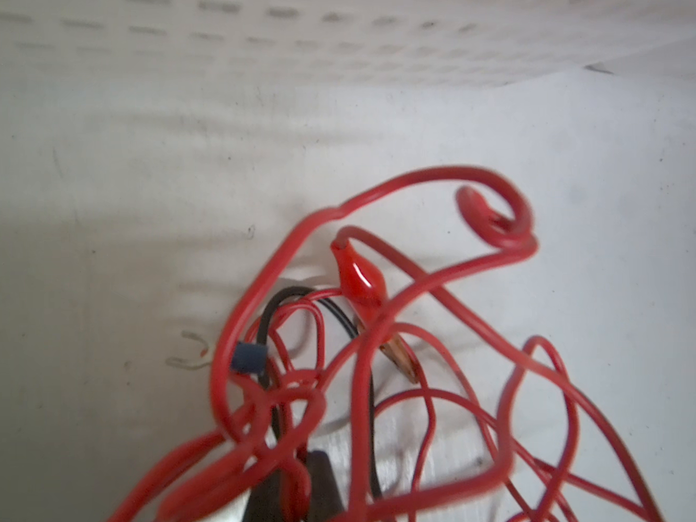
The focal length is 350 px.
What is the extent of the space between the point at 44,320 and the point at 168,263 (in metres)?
0.036

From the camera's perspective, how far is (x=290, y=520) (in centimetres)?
7.1

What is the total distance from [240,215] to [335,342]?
53 mm

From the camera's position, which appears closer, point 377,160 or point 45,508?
point 45,508

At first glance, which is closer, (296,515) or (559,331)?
(296,515)

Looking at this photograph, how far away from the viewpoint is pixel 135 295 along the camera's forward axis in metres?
0.097

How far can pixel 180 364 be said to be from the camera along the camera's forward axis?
0.102 m

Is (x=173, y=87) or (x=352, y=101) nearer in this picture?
(x=173, y=87)

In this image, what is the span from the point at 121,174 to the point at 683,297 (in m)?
0.297

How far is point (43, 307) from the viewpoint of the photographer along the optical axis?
8.5cm

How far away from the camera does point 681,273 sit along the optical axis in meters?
0.236

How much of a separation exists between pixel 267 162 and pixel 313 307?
0.049m

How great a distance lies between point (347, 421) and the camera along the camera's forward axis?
0.129 meters

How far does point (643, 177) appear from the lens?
223 mm

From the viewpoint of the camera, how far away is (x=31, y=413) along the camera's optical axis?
8.3cm

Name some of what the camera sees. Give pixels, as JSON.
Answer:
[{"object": "red cables", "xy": [364, 391]}]

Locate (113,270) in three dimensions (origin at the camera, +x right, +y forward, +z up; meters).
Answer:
(-0.069, 0.094, -0.003)

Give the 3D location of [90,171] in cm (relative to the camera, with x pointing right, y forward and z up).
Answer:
(-7.5, 9.2, 2.4)
